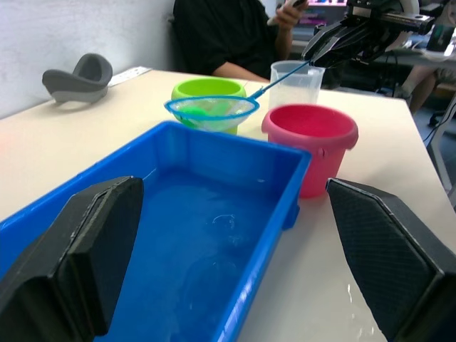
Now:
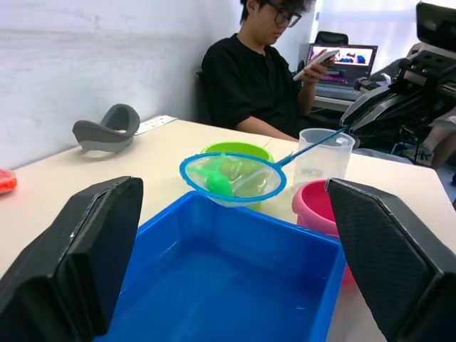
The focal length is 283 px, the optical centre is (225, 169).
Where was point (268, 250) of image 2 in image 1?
[241, 169]
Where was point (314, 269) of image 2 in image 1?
[282, 180]
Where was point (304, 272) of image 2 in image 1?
[274, 185]
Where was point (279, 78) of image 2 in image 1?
[255, 23]
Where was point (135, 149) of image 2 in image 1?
[110, 99]
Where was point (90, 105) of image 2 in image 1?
[58, 56]
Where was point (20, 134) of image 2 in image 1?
out of view
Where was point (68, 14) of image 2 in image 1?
out of view
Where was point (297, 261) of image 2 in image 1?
[267, 175]
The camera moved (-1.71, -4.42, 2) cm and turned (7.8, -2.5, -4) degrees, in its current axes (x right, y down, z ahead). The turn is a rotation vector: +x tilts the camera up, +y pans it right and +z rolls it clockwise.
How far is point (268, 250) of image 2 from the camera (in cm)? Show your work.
Match in image 1: (241, 169)
Lens distortion: small
Corrected for the turn = (241, 169) rotated by (-7.8, 2.5, 4) degrees = (252, 209)
Disparity in y = 209 - 250 = -41 px
Pixels from centre = 209 - 169 = 40 px
Depth = (focal length × move down - pixels from centre × move ahead) / disparity = (283 × (-4.42) - 40 × 2) / (-41) = (-1250.86 - 80) / (-41) = -1330.86 / (-41) = 32.5 cm
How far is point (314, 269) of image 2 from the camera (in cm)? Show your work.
Match in image 1: (282, 180)
Lens distortion: small
Corrected for the turn = (282, 180) rotated by (-7.8, 2.5, 4) degrees = (294, 224)
Disparity in y = 224 - 269 = -45 px
Pixels from centre = 224 - 169 = 55 px
Depth = (focal length × move down - pixels from centre × move ahead) / disparity = (283 × (-4.42) - 55 × 2) / (-45) = (-1250.86 - 110) / (-45) = -1360.86 / (-45) = 30.2 cm
